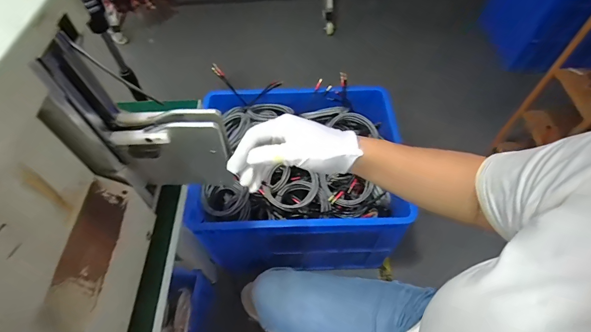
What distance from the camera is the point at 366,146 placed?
14.57 inches

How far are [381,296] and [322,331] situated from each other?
119mm

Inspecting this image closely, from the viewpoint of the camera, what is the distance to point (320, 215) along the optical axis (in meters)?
0.862

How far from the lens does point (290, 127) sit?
0.363 metres

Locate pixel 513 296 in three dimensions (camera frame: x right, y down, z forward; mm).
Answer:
(149, 89, 222)

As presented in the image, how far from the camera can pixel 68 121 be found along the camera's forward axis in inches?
11.39

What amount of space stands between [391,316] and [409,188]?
25.0 centimetres

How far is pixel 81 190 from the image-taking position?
322 mm

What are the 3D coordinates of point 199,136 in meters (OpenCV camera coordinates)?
(-0.097, -0.030, 0.334)

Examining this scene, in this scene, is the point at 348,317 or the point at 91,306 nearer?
the point at 91,306

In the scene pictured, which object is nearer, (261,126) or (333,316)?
(261,126)

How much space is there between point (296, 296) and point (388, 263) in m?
0.628

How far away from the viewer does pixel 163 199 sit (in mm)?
440

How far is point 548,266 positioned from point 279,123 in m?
0.263

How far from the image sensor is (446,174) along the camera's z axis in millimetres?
376

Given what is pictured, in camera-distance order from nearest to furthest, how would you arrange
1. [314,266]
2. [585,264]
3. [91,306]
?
[585,264] → [91,306] → [314,266]

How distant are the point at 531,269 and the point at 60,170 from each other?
38.6 centimetres

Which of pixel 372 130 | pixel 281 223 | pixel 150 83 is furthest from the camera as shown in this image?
pixel 150 83

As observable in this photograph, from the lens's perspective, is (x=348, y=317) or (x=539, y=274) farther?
(x=348, y=317)

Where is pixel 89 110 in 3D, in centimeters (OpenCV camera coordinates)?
(-19.0, -5.1, 30.3)

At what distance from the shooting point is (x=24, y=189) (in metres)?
0.262

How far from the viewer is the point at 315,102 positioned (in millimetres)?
1039

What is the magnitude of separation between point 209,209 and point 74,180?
57.5 cm
